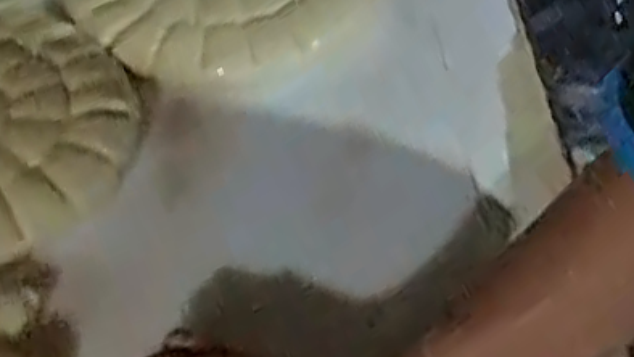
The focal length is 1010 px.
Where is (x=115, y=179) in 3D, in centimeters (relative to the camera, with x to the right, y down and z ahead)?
(-14.2, 0.1, 70.6)

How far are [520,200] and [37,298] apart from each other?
33.7 centimetres

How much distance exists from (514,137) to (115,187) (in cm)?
28.6

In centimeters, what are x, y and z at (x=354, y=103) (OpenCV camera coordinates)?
(3.0, -6.0, 81.1)

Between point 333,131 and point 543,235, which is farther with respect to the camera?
point 333,131

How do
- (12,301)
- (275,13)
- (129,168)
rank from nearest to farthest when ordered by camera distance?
(12,301), (129,168), (275,13)

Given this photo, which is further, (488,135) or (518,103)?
(488,135)

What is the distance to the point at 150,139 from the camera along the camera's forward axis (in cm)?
73.3

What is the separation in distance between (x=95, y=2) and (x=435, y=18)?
28.3cm

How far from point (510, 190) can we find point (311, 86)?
0.175 metres

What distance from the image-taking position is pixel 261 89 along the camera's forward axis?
2.540ft

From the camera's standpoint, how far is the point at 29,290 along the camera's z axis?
655 millimetres

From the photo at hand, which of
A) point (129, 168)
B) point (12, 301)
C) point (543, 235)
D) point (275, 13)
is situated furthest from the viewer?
point (275, 13)

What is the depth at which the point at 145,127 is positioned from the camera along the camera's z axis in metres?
0.740

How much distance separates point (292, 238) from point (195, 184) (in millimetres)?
98

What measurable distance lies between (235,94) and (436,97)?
0.596ft

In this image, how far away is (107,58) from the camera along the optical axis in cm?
77.5

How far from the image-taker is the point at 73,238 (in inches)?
27.07

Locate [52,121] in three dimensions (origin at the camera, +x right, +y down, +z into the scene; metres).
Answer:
(-0.191, -0.041, 0.719)

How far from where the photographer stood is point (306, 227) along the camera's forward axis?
80.2cm

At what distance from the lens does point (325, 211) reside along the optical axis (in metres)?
0.807

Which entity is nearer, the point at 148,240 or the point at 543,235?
the point at 543,235

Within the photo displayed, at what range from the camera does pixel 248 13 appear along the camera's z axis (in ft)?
2.529
